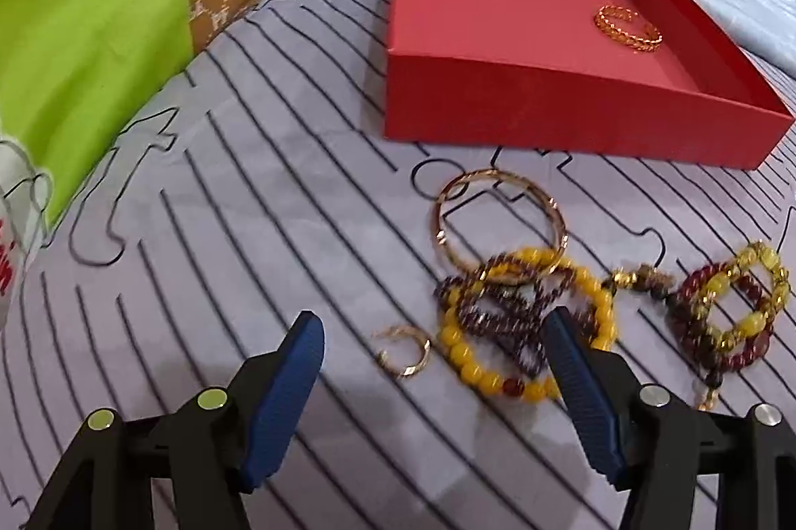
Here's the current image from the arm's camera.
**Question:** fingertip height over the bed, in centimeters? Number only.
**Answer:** 1.5

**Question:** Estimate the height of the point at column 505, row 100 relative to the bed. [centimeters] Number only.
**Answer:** 3.0

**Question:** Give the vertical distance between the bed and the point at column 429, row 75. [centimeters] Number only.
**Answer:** 4.0

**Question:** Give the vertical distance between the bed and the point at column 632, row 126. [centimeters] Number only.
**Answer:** 2.4

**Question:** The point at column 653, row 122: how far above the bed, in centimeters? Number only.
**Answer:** 2.9

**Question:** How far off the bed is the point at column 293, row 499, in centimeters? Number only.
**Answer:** 0.0

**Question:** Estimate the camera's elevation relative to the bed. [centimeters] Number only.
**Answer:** 14.1

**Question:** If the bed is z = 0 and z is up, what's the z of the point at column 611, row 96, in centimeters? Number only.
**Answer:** 4.1

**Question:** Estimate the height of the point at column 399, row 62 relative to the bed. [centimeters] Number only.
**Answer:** 4.6

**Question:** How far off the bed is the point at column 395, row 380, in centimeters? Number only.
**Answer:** 0.0

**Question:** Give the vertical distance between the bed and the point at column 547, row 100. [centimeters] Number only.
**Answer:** 3.3

